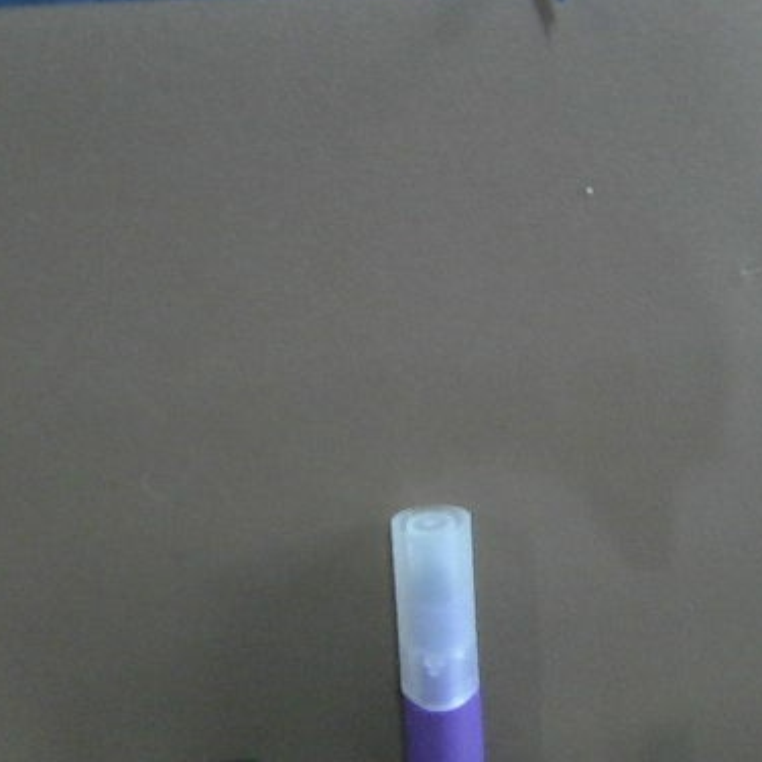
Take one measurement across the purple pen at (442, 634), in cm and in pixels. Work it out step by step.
True span ≈ 1.5 cm
Opposite edges: (399, 637), (474, 632)
Span in the image = sqrt((474 - 399)^2 + (637 - 632)^2) = 75 px
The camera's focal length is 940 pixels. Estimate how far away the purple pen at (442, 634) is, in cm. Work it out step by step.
Distance from the camera = focal length * true span / span in the image = 940 * 1.5 / 75 = 18.8 cm
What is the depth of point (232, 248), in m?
0.18
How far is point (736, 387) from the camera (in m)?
0.19
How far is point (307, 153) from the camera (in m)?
0.18
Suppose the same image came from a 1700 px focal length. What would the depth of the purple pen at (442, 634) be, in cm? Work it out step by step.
Distance from the camera = focal length * true span / span in the image = 1700 * 1.5 / 75 = 34.0 cm
